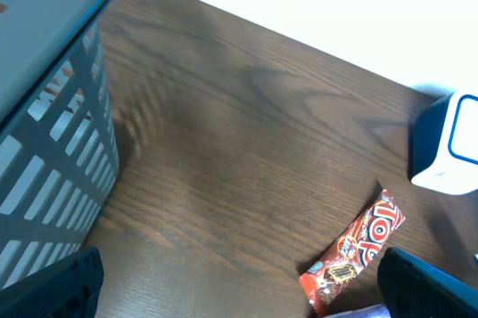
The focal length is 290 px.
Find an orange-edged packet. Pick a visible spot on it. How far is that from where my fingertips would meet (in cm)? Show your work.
Where the fingertips would meet: pixel (236, 263), depth ≈ 9.5 cm
Orange-edged packet: pixel (351, 252), depth ≈ 34.4 cm
Ahead = object depth - fingertip depth = 34.4 - 9.5 = 24.9 cm
Right of the fingertips ≈ 13.5 cm
Down from the fingertips ≈ 7.5 cm
Total distance = √(ahead² + right² + down²) = √(24.9² + 13.5² + 7.5²) = 29.3 cm
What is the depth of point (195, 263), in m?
0.323
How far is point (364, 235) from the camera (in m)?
0.355
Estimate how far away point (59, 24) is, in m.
0.101
